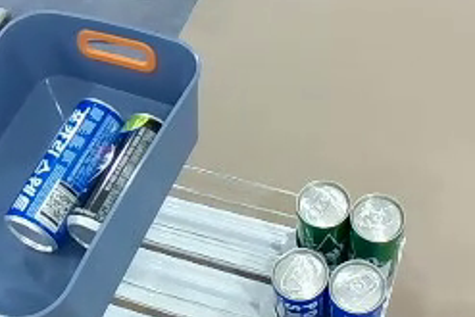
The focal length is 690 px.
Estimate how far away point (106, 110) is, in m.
0.577
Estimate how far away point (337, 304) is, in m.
0.598
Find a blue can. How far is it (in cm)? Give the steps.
Pixel: (77, 156)
Edges: (26, 242), (106, 104)
Size in pixels = sqrt((106 - 26)^2 + (242 - 104)^2) = 160 px
Physical size ≈ 13.5 cm
Depth = focal length * physical size / size in pixels = 690 * 13.5 / 160 = 58.2 cm
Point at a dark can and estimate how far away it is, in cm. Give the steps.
Pixel: (137, 137)
Edges: (75, 238), (149, 115)
Size in pixels = sqrt((149 - 75)^2 + (238 - 115)^2) = 144 px
Physical size ≈ 12.6 cm
Depth = focal length * physical size / size in pixels = 690 * 12.6 / 144 = 60.4 cm
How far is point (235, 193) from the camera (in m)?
0.824
